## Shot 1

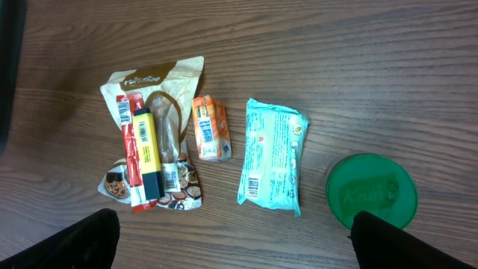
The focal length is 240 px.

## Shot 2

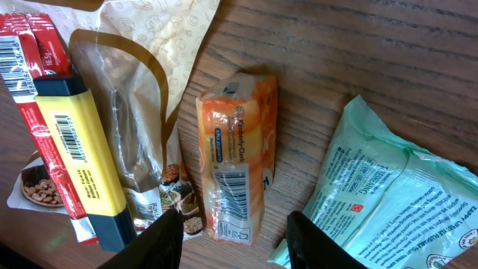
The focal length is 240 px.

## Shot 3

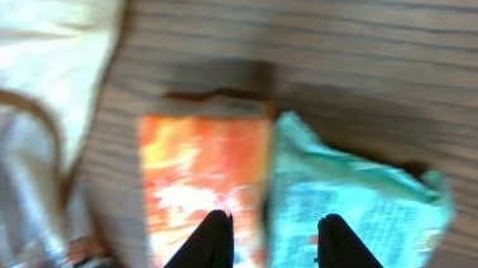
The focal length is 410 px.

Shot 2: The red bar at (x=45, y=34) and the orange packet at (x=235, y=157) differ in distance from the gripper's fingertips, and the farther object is the red bar.
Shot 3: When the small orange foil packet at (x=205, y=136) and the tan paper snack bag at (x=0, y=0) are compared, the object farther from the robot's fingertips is the tan paper snack bag.
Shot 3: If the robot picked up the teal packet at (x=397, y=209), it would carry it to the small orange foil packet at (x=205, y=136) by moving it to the left in the frame.
